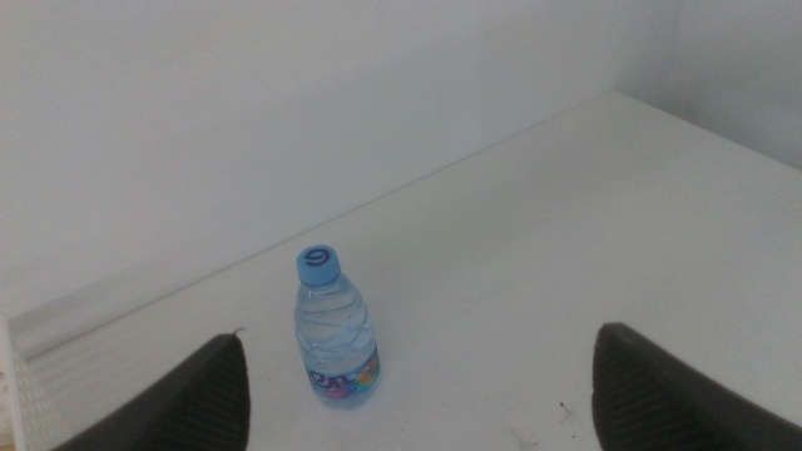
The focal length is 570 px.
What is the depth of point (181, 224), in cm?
61.4
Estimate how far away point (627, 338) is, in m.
0.106
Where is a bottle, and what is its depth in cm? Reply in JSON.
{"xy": [335, 328], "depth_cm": 43.9}
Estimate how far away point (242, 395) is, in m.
0.115
